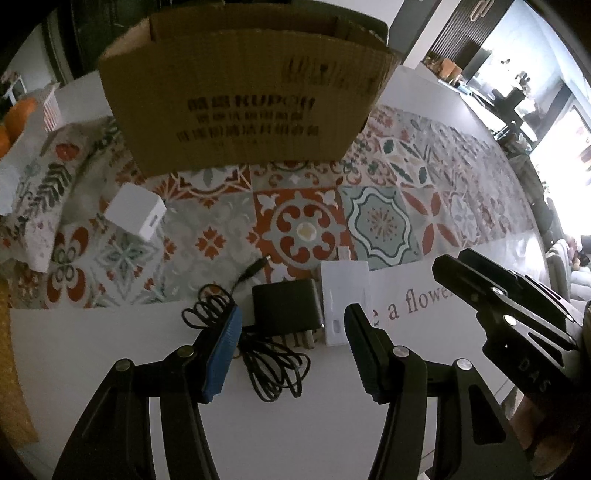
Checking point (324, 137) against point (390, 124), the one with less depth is point (324, 137).
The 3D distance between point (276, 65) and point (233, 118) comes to 6.1cm.
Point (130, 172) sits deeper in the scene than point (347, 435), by 3.8cm.
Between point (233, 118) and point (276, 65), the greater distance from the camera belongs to point (233, 118).
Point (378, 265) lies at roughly 22.8cm from the camera.
